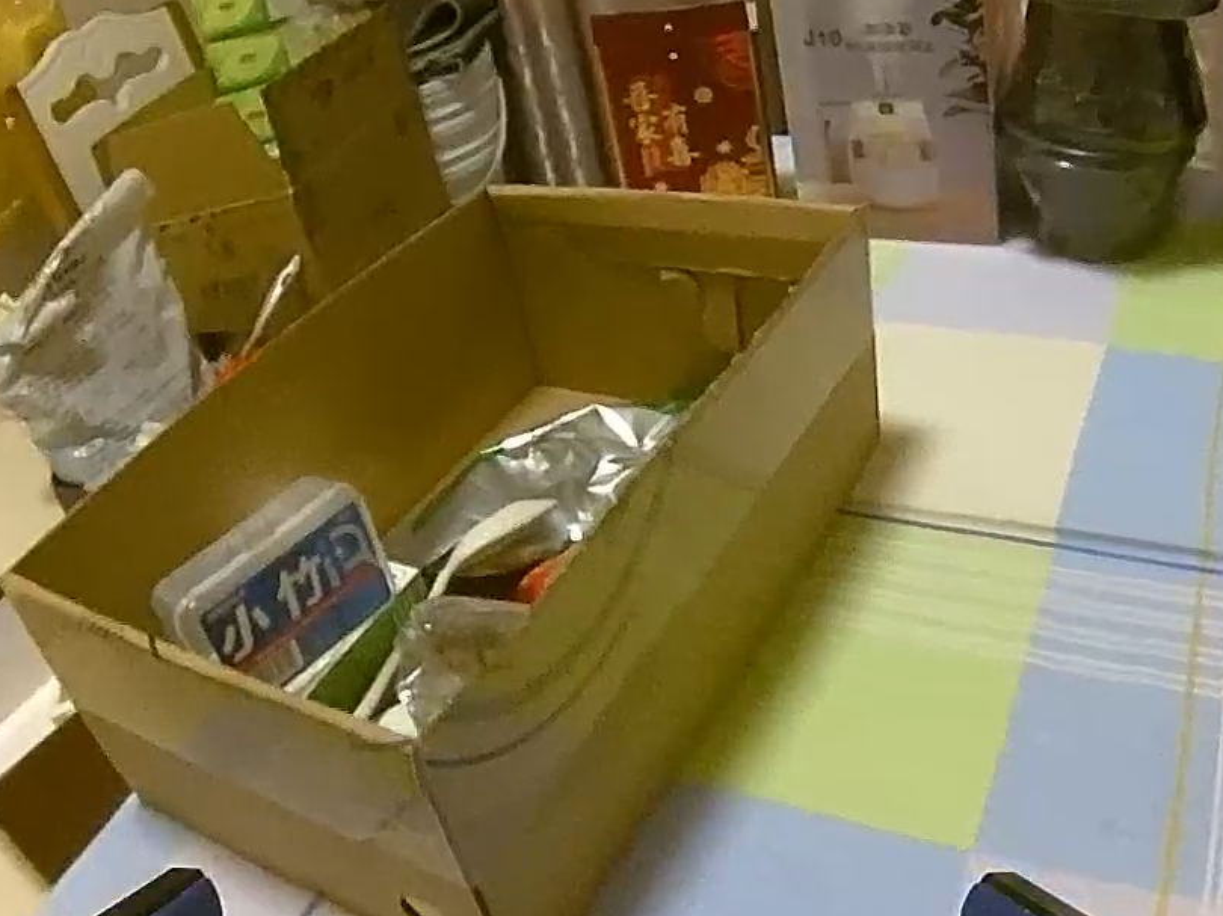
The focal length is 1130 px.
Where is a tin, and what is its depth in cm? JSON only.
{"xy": [280, 593], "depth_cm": 38.4}
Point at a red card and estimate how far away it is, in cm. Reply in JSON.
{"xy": [684, 95], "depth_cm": 67.4}
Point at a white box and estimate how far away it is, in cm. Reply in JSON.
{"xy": [891, 80], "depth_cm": 61.8}
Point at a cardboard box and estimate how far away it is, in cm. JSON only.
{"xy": [642, 623], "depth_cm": 36.2}
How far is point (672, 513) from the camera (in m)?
0.363
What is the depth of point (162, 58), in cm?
141.6
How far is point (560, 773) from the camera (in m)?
0.341
